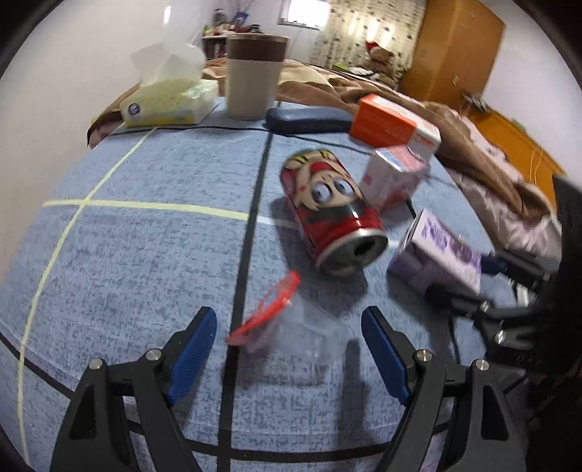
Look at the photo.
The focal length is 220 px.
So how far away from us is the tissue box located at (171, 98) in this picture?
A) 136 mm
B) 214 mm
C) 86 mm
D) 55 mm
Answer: B
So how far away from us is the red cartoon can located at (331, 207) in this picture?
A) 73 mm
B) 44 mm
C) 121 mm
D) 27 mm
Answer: C
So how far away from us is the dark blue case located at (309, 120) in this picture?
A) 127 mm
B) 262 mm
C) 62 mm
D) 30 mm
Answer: B
